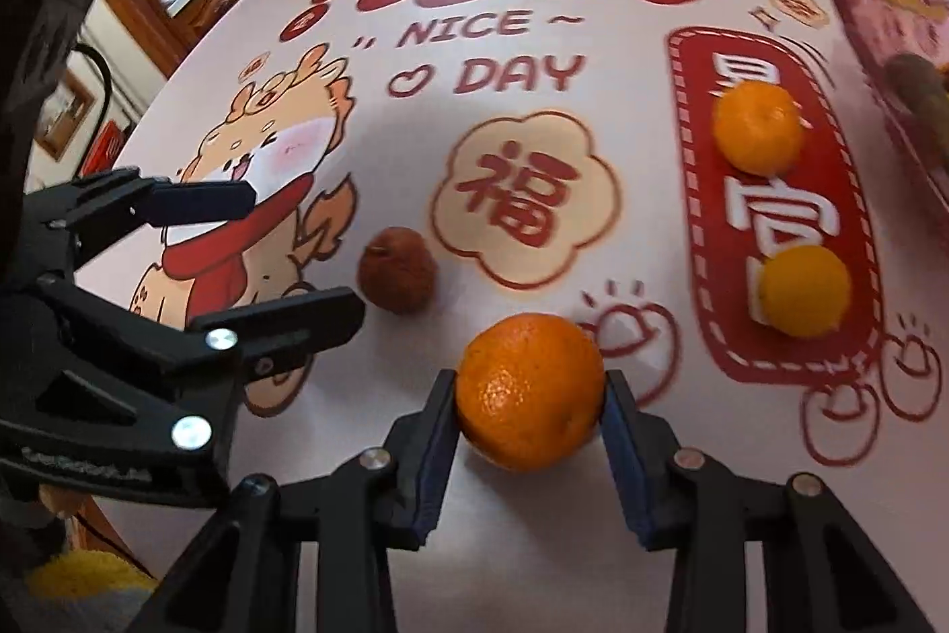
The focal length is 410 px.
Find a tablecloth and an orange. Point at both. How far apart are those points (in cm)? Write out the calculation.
Tablecloth: pixel (543, 584), depth ≈ 10.8 cm
Orange: pixel (529, 393), depth ≈ 9.9 cm
Difference across the image ≈ 7.4 cm
Depth difference = 10.8 − 9.9 = 0.9 cm
Distance = √(difference across the image² + depth difference²) = √(7.4² + 0.9²) = 7.5 cm
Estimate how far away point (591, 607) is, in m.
0.102
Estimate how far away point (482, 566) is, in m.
0.114
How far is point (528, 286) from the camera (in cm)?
15.3
